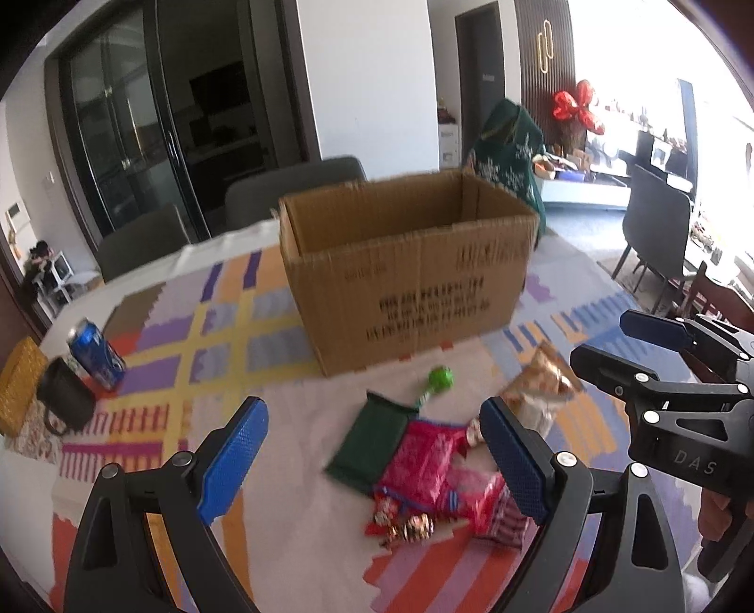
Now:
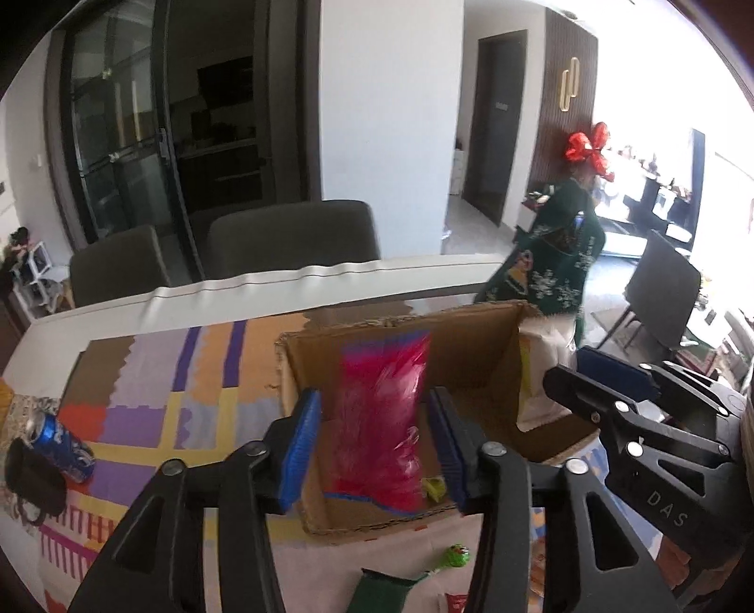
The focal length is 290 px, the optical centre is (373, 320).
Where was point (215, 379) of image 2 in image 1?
[236, 287]
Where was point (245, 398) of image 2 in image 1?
[261, 293]
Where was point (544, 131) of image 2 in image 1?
[529, 95]
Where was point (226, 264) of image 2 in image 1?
[242, 219]
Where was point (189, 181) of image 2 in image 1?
[197, 185]
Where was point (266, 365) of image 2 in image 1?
[279, 271]
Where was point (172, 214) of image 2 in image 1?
[187, 208]
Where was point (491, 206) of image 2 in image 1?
hidden
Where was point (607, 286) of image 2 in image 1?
[612, 239]
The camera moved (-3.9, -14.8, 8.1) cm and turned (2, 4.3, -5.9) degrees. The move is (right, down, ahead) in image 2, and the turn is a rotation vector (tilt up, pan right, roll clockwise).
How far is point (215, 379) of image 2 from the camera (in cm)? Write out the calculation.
In image 1: (236, 287)
Lens distortion: too large to triangulate
Depth by eye ≈ 35.6 cm
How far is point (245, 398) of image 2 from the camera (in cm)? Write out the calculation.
In image 1: (261, 293)
Lens distortion: too large to triangulate
Depth by eye ≈ 33.8 cm
